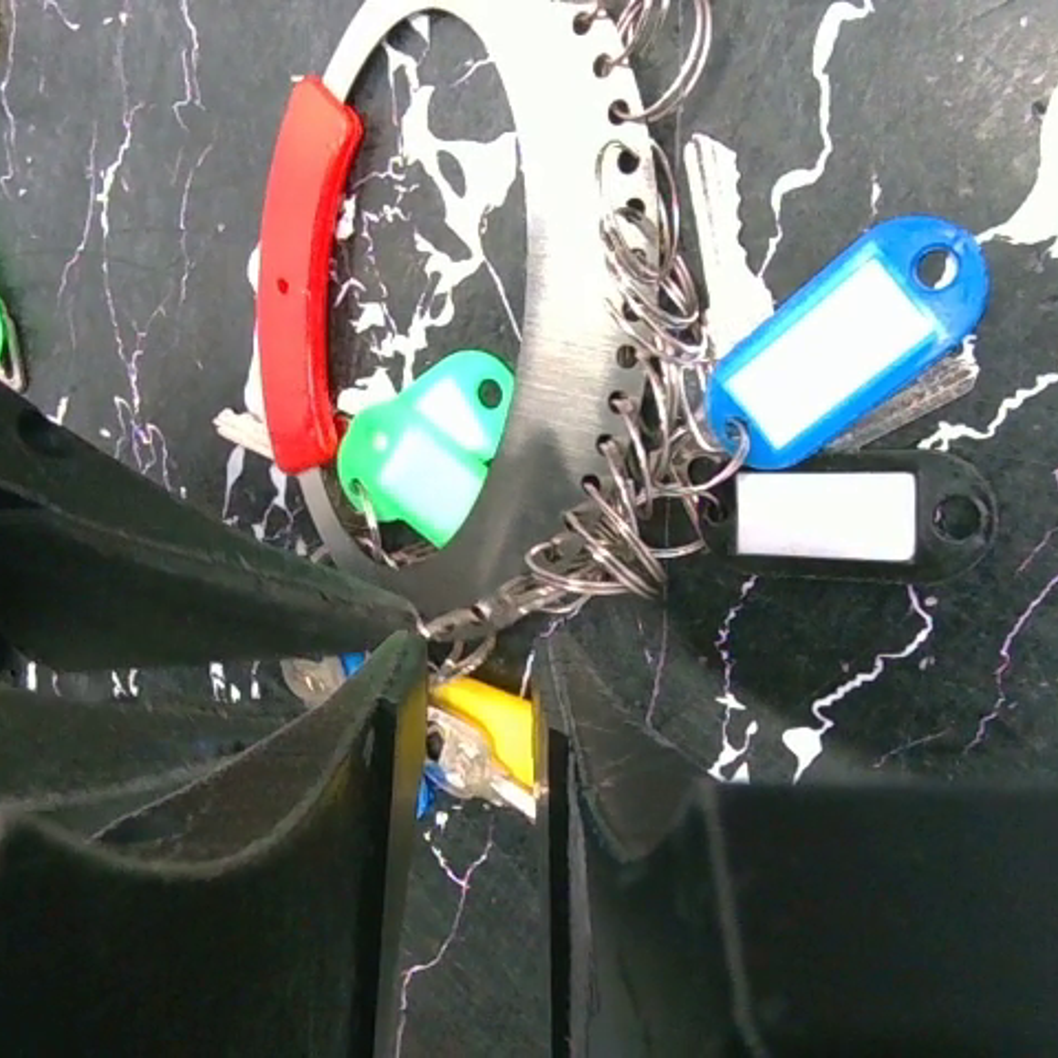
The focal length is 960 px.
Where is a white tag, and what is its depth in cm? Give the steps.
Location: (812, 516)
Edges: (737, 516), (918, 516)
Size in pixels = 918 - 737 = 181 px
Physical size ≈ 3.0 cm
Depth = focal length × physical size / size in pixels = 960 × 3.0 / 181 = 15.9 cm
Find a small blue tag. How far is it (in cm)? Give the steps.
Location: (882, 314)
Edges: (726, 447), (973, 237)
Size in pixels = √((973 - 726)² + (447 - 237)²) = 324 px
Physical size ≈ 4.9 cm
Depth = focal length × physical size / size in pixels = 960 × 4.9 / 324 = 14.5 cm
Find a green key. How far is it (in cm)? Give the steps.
Location: (422, 439)
Edges: (387, 518), (464, 352)
Size in pixels = √((464 - 387)² + (518 - 352)²) = 183 px
Physical size ≈ 3.9 cm
Depth = focal length × physical size / size in pixels = 960 × 3.9 / 183 = 20.5 cm
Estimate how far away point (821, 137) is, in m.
0.15
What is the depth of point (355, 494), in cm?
20.9
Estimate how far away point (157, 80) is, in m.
0.21
